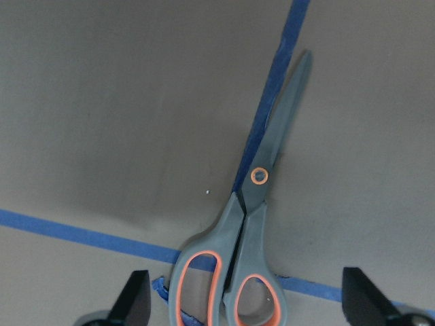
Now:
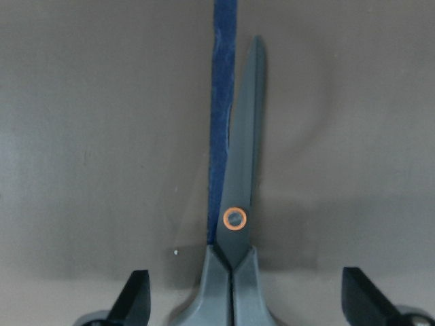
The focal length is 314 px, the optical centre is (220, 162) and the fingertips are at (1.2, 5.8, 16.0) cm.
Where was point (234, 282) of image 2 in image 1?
[245, 223]
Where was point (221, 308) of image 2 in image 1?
[231, 239]
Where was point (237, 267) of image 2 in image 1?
[251, 212]
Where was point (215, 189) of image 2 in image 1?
[249, 152]
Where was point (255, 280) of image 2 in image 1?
[261, 226]
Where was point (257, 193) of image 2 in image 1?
[279, 162]
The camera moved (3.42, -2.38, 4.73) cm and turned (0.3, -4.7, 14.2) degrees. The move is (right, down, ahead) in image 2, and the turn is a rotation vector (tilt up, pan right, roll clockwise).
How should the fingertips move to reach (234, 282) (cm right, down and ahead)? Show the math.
Match in image 1: (245, 223)
Lens distortion: small
With the camera's turn undone = (245, 223) rotated by (-0.3, 4.7, -14.2) degrees = (286, 214)
Disparity in y = 214 - 282 = -68 px
Pixels from centre = 214 - 162 = 52 px
Depth = (focal length * move down - pixels from centre * move ahead) / disparity = (314 * (-2.38) - 52 * 4.73) / (-68) = (-747.32 - 245.96) / (-68) = -993.28 / (-68) = 14.6 cm
Right of the camera = (x - centre x) * depth / focal length = (234 - 220) * 14.6 / 314 = 0.7 cm
Down from the camera = (y - centre y) * depth / focal length = (282 - 162) * 14.6 / 314 = 5.6 cm
Offset = (right, down, depth) - fingertips = (0.7, 5.6, 14.6) - (1.2, 5.8, 16.0) = (-0.5, -0.2, -1.4) cm
Between the fingers? yes
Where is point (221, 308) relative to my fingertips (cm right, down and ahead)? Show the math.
Match in image 1: (231, 239)
Lens distortion: small
With the camera's turn undone = (231, 239) rotated by (-0.3, 4.7, -14.2) degrees = (276, 233)
Disparity in y = 233 - 308 = -75 px
Pixels from centre = 233 - 162 = 71 px
Depth = (focal length * move down - pixels from centre * move ahead) / disparity = (314 * (-2.38) - 71 * 4.73) / (-75) = (-747.32 - 335.83) / (-75) = -1083.15 / (-75) = 14.4 cm
Right of the camera = (x - centre x) * depth / focal length = (221 - 220) * 14.4 / 314 = 0.0 cm
Down from the camera = (y - centre y) * depth / focal length = (308 - 162) * 14.4 / 314 = 6.7 cm
Offset = (right, down, depth) - fingertips = (0.0, 6.7, 14.4) - (1.2, 5.8, 16.0) = (-1.2, 0.9, -1.6) cm
Between the fingers? yes
